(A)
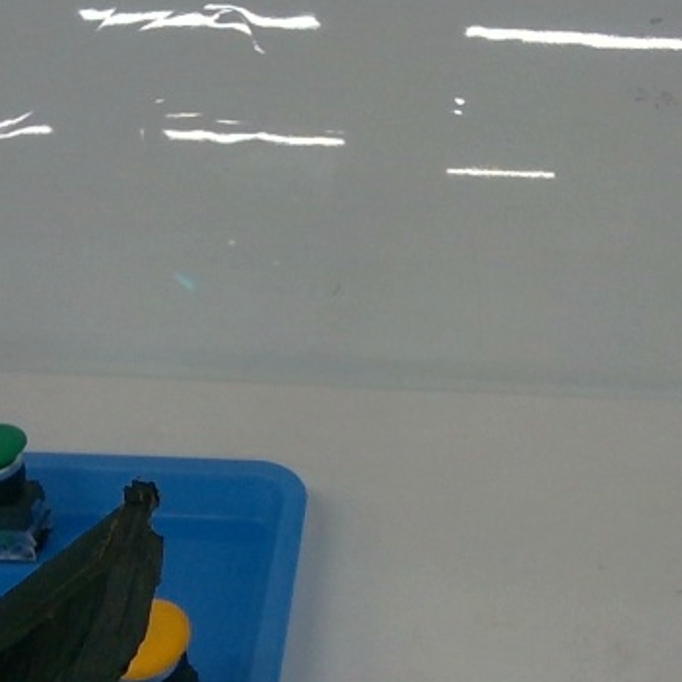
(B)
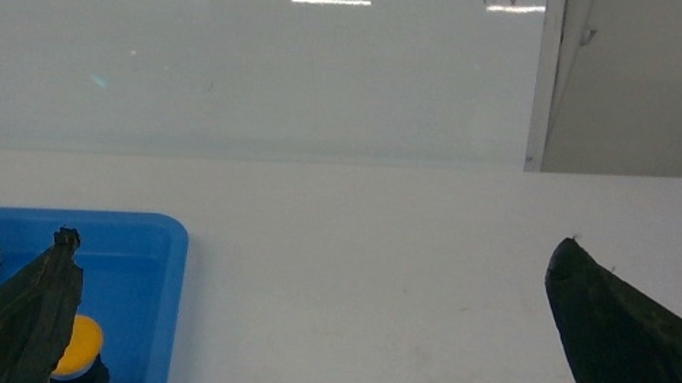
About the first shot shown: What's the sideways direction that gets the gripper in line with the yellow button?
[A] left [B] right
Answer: A
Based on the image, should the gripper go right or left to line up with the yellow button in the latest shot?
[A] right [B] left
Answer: B
